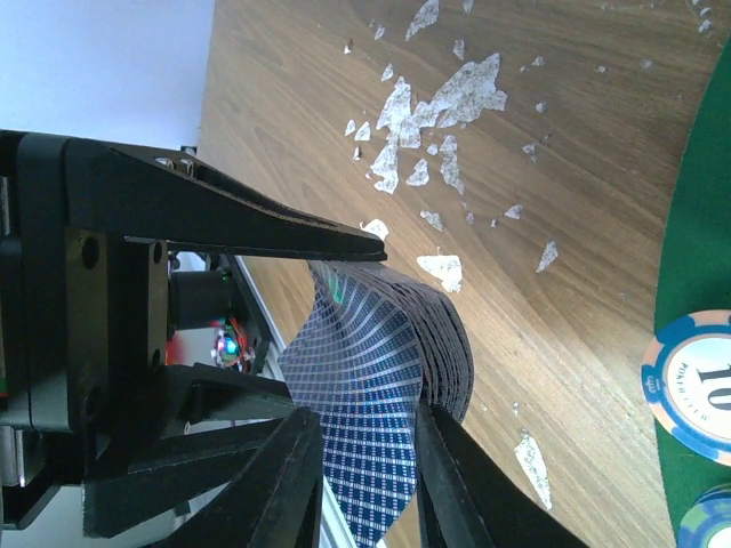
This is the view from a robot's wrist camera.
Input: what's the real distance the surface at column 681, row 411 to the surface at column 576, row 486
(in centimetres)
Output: 6.4 centimeters
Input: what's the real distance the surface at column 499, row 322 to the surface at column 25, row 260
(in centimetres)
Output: 16.8 centimeters
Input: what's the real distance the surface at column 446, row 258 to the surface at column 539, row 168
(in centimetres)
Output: 6.4 centimeters
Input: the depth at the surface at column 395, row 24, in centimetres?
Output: 24.9 centimeters
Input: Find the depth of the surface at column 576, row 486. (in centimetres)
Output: 16.8 centimeters
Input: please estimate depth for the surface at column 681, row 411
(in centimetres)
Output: 12.1 centimeters
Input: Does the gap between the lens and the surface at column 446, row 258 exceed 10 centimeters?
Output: yep
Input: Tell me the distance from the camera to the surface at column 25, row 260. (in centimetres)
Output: 9.5 centimeters
